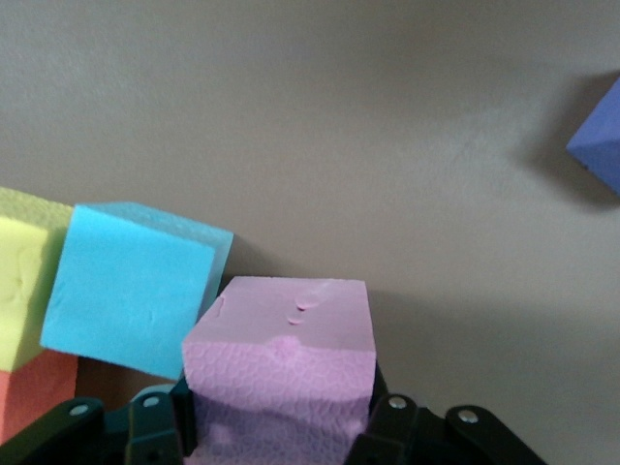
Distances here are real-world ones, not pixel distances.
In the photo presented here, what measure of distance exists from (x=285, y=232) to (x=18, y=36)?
170 millimetres

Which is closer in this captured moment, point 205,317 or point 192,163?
point 205,317

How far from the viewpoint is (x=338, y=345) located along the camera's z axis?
116 mm

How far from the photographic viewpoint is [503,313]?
23.2cm

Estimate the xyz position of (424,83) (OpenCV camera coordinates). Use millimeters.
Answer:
(64, -87, 213)

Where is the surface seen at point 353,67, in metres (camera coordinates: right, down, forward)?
(0.022, -0.094, 0.208)

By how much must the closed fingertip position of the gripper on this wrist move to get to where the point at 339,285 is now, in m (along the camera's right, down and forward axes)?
(0.022, -0.040, 0.007)

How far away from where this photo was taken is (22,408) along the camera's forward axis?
6.54 inches

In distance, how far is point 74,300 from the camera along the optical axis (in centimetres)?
15.2

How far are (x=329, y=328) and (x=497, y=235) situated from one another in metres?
0.148

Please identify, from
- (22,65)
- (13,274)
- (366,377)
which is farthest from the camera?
(22,65)

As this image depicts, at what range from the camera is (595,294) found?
0.236m

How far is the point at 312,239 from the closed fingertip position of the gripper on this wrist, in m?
0.080

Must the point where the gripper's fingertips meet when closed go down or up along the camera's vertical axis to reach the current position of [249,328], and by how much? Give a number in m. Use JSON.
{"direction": "up", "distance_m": 0.031}

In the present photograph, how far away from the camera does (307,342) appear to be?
117 millimetres

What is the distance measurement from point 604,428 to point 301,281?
0.235m

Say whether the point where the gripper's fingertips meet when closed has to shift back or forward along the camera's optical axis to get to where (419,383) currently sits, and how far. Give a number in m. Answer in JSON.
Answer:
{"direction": "forward", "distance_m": 0.067}

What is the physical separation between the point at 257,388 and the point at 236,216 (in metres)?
0.114

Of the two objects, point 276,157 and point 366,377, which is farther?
point 276,157

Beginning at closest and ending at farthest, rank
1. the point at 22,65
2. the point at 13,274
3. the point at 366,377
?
1. the point at 366,377
2. the point at 13,274
3. the point at 22,65

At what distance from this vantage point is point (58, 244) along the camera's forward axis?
154mm

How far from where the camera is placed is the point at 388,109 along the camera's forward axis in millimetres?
212

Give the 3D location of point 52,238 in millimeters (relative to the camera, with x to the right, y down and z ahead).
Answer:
(-105, 1, 150)

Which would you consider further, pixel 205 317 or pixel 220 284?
pixel 220 284

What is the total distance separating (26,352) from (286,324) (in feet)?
0.386

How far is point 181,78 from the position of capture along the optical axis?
0.201 metres

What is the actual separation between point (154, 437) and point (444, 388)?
0.193 meters
